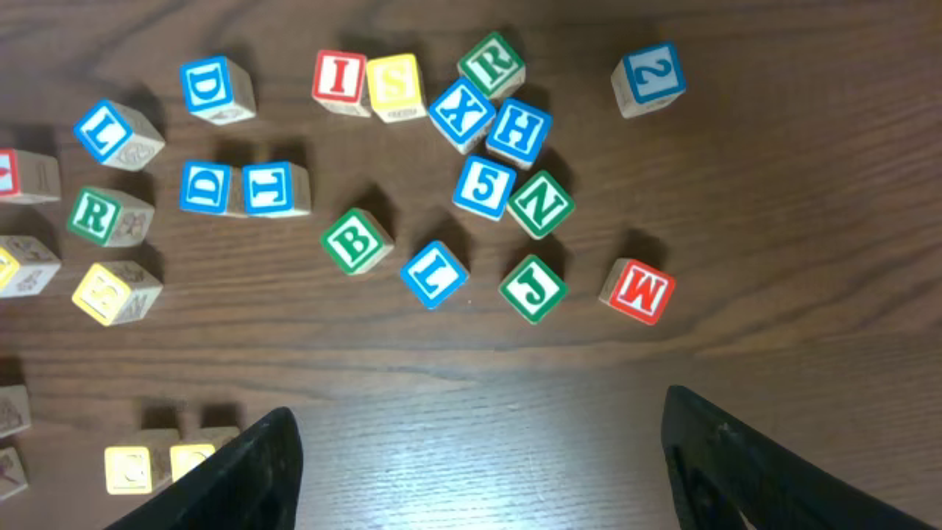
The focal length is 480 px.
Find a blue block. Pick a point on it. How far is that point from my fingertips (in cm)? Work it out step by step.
Where the fingertips would meet: pixel (465, 438), depth ≈ 9.5 cm
Blue block: pixel (433, 274), depth ≈ 28.4 cm
Ahead = object depth - fingertip depth = 28.4 - 9.5 = 18.9 cm
Right of the fingertips ≈ -1.9 cm
Down from the fingertips ≈ -2.8 cm
Distance = sqrt(ahead^2 + right^2 + down^2) = sqrt(18.9^2 + (-1.9)^2 + (-2.8)^2) = 19.2 cm
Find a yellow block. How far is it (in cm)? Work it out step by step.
Pixel: (390, 71)
Edges: (390, 56), (398, 108)
Size in pixels = sqrt((398 - 390)^2 + (108 - 56)^2) = 53 px
Real size ≈ 3.1 cm
Distance = focal length * real size / size in pixels = 480 * 3.1 / 53 = 28.1 cm
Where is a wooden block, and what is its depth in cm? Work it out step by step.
Pixel: (119, 289)
Edges: (97, 320), (136, 265)
Size in pixels = sqrt((136 - 97)^2 + (320 - 265)^2) = 67 px
Real size ≈ 4.1 cm
Distance = focal length * real size / size in pixels = 480 * 4.1 / 67 = 29.4 cm
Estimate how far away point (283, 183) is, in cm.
28.9
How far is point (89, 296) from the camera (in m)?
0.300
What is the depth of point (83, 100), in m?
0.330
